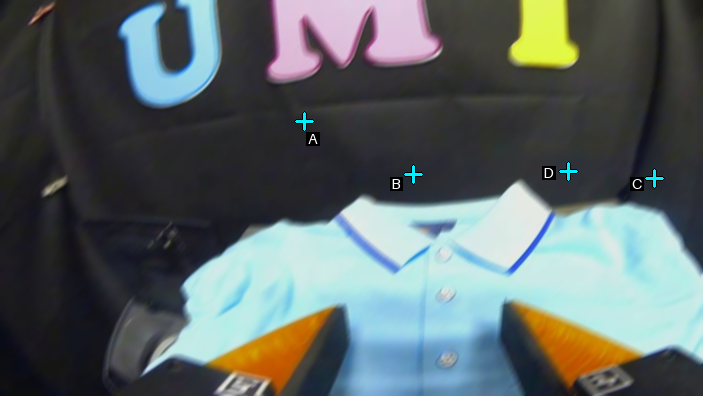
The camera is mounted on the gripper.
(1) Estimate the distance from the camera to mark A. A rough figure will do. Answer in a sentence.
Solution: The camera is 839 millimeters from mark A.
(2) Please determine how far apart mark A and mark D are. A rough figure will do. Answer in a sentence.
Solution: The distance is about 847 millimeters.
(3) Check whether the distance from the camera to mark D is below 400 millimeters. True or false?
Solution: false
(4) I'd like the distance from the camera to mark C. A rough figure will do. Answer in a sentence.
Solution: It's roughly 677 millimeters from the lens.
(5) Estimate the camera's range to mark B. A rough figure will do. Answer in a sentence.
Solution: The camera is 910 millimeters from mark B.
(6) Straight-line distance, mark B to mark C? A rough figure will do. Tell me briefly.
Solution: Around 858 millimeters, point to point.
